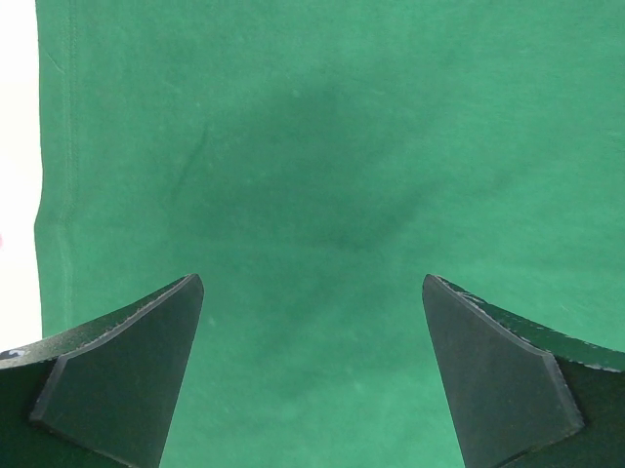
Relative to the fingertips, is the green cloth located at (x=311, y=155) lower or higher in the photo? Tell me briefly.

In the photo, the green cloth located at (x=311, y=155) appears higher than the fingertips.

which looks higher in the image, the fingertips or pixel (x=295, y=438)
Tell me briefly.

The fingertips are higher in the image.

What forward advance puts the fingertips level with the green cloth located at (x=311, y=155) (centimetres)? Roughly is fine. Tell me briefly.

7 cm forward.

